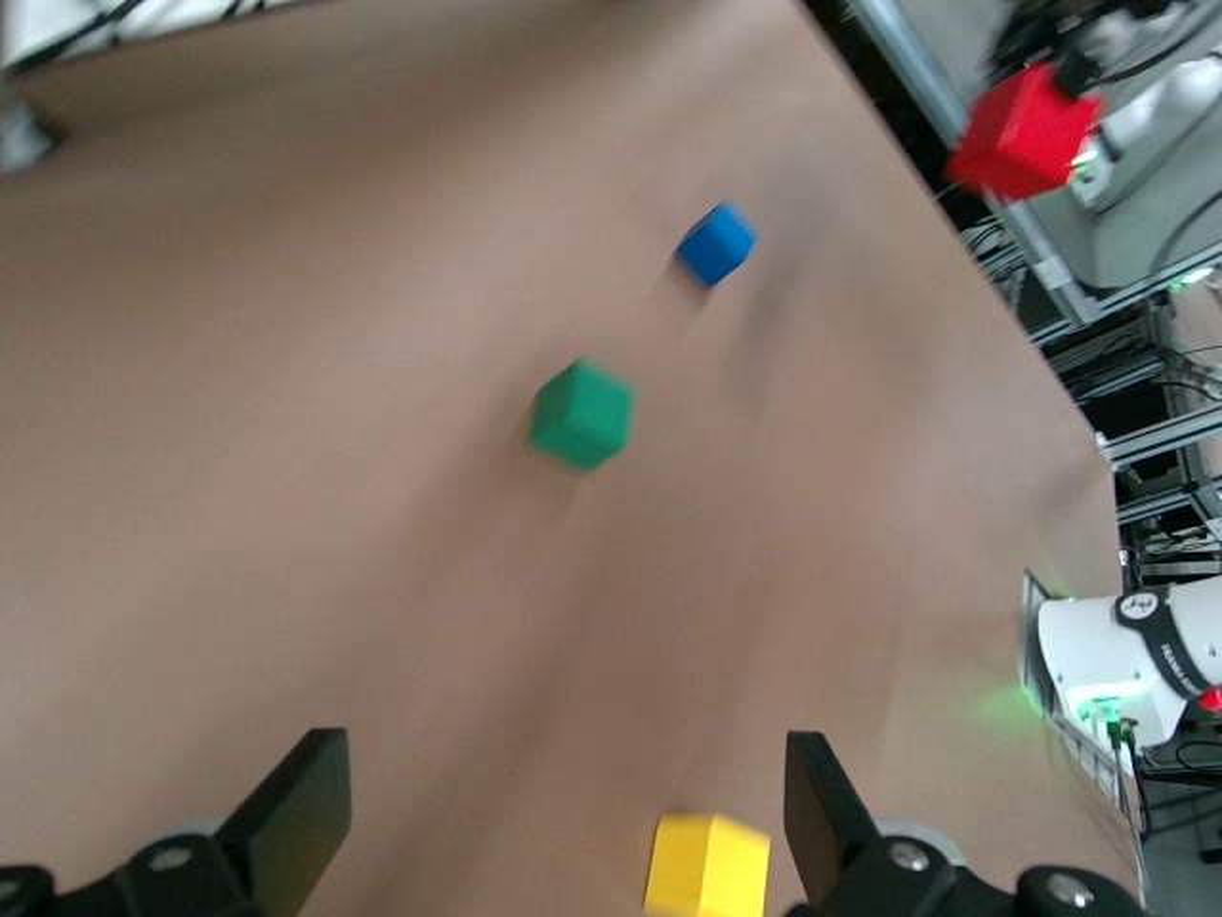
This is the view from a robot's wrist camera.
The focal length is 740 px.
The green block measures 7.1 centimeters across.
